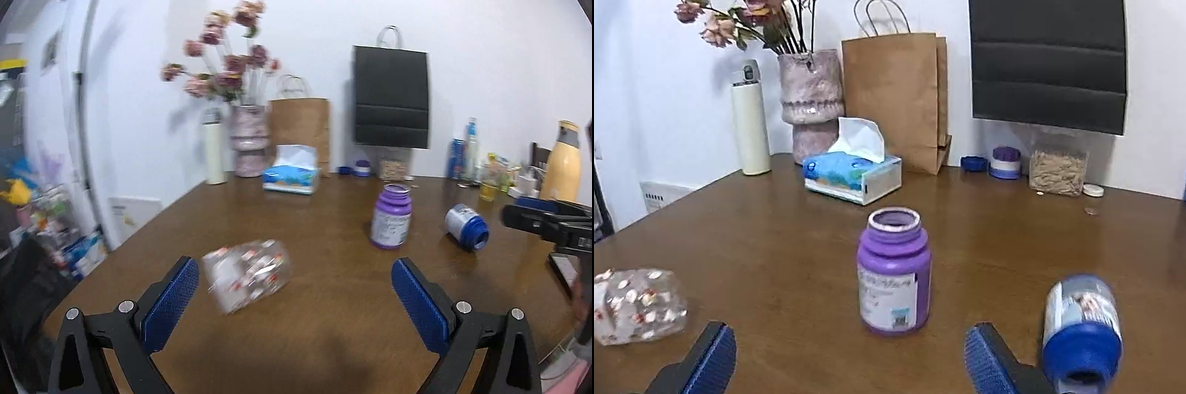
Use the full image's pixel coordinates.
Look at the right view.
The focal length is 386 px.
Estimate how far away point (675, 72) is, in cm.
102.9
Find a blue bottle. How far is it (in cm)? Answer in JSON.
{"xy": [1082, 331], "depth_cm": 22.0}
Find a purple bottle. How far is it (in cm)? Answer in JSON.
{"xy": [894, 277], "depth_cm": 29.3}
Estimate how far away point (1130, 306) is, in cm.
31.3
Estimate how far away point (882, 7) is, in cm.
68.0
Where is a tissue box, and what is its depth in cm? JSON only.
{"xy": [854, 171], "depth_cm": 57.6}
